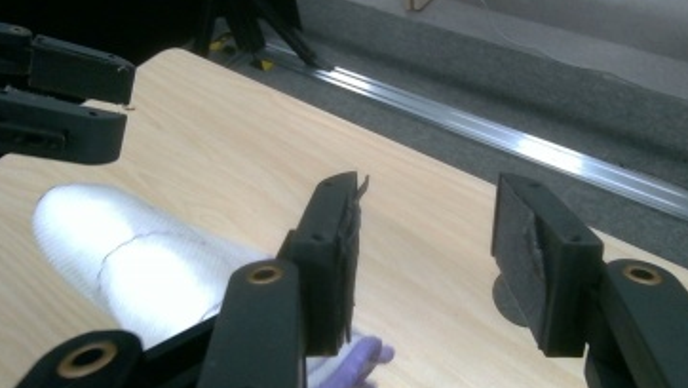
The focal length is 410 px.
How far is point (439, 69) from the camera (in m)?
1.443
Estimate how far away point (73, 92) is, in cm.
20.4
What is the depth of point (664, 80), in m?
1.322
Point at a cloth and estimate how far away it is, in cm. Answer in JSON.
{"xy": [130, 253], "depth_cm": 14.0}
